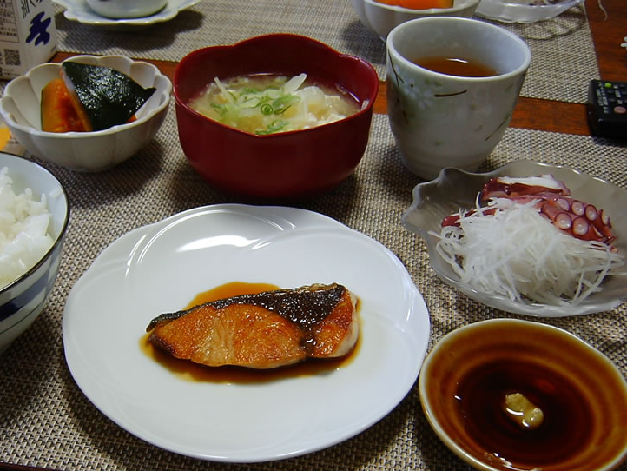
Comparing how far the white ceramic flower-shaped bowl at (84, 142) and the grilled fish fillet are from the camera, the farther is the white ceramic flower-shaped bowl.
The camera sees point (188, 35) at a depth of 66.2 centimetres.
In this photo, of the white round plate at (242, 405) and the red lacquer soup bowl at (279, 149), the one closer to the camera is the white round plate.
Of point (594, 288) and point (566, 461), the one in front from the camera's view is point (566, 461).
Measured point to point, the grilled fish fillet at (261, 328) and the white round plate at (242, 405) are 4.2 centimetres apart.
